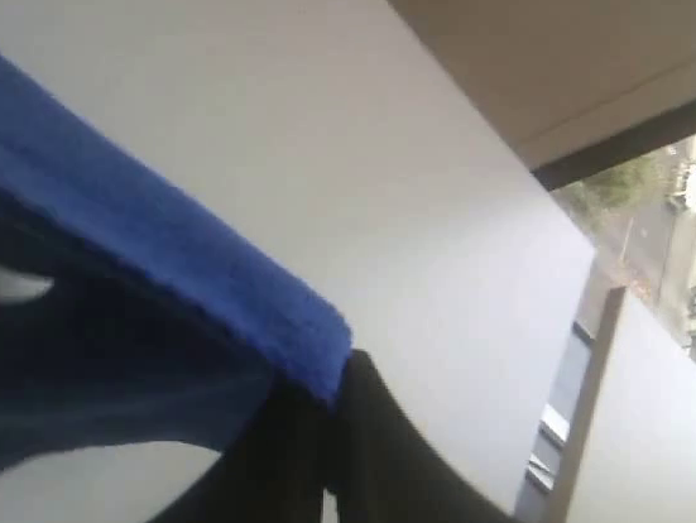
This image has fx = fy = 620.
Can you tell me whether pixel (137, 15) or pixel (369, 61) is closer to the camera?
pixel (137, 15)
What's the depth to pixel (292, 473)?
around 76mm
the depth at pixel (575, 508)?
around 591mm
